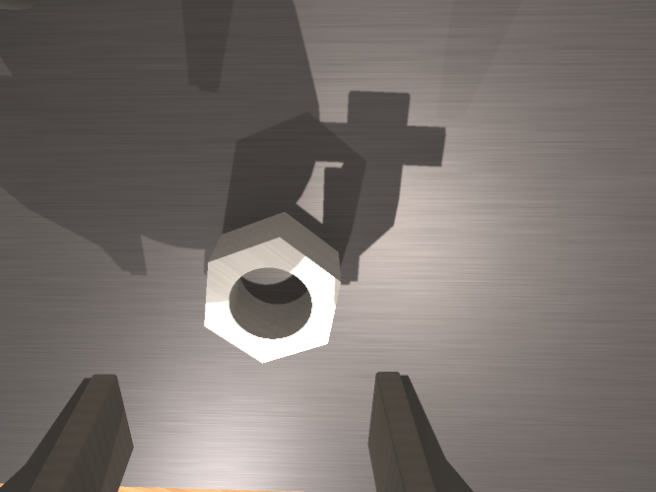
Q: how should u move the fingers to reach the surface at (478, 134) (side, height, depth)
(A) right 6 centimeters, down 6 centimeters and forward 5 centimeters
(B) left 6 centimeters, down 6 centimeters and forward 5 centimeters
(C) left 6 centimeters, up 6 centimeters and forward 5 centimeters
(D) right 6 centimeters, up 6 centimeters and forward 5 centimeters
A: D
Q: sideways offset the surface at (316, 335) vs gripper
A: Right 2 centimeters.
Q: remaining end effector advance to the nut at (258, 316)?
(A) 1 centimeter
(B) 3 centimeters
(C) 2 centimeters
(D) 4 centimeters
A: D
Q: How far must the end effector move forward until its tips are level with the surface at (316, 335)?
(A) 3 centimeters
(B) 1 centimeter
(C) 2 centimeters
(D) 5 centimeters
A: A
